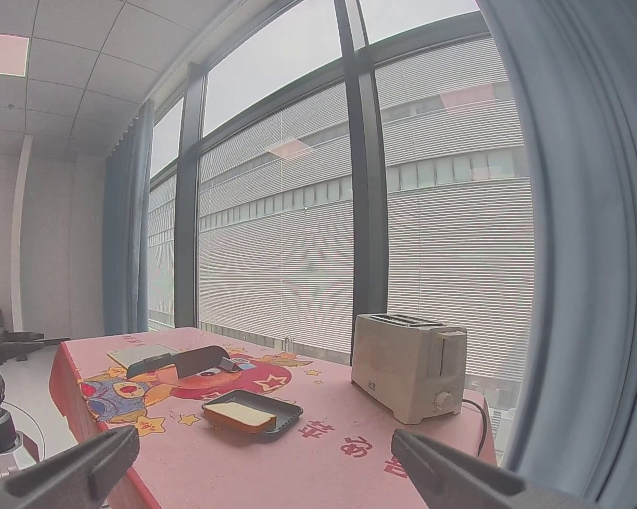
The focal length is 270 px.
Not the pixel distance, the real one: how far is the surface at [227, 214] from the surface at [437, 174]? 117 centimeters
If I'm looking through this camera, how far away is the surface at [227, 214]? 158 centimeters
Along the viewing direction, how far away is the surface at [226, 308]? 156 centimeters
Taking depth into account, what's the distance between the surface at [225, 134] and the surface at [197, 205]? 56 centimeters
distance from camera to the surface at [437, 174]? 87 centimeters
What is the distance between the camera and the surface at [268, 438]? 33 centimeters
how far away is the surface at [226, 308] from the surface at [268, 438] 133 centimeters
